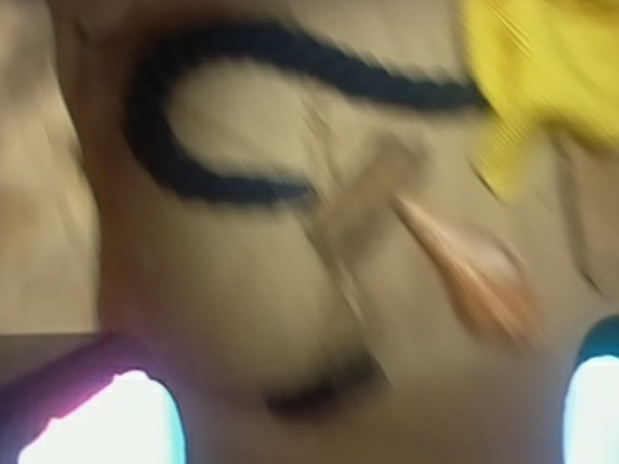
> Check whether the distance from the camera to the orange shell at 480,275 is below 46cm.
Yes.
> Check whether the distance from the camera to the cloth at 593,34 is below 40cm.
Yes.
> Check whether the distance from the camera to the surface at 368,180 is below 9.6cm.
No.
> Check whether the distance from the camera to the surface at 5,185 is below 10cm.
No.
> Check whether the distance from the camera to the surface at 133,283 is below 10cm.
No.
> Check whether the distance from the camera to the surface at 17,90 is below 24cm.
Yes.
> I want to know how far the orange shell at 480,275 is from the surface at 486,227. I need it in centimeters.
2.3cm.
